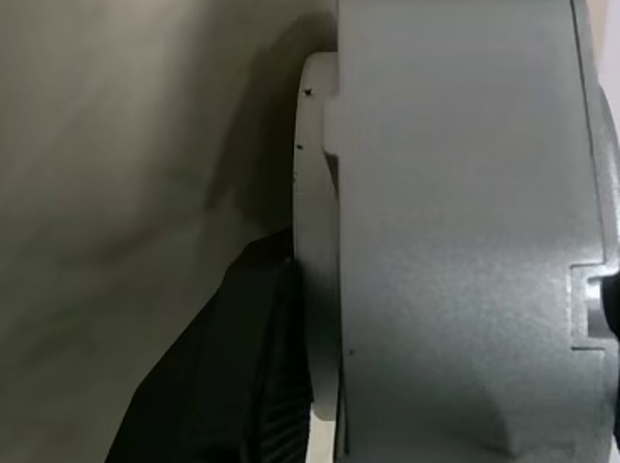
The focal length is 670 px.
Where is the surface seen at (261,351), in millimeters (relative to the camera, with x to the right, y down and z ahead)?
(-5, 12, 70)

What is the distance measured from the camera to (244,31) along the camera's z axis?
0.105 meters

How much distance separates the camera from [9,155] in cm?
7.7

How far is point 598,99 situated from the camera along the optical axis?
0.245 ft

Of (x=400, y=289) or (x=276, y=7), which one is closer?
(x=400, y=289)

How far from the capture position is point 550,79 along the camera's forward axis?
7.5 centimetres

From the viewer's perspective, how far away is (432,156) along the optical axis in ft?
0.241

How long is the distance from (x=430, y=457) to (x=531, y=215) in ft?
0.098

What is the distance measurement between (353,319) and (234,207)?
4.4cm

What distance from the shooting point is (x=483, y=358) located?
0.235 feet

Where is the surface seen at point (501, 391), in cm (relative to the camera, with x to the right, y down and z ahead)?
(2.1, 1.8, 7.3)

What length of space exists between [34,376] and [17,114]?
0.032 m

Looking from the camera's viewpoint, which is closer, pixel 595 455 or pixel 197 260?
pixel 595 455

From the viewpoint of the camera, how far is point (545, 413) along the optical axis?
0.073 m

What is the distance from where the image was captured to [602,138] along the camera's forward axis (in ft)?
0.241

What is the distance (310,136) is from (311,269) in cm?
1.8

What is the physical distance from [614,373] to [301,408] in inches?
1.50

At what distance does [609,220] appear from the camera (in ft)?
0.234

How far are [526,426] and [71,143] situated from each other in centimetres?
6.3

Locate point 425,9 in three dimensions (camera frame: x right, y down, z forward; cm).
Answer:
(1.4, -2.8, 8.0)
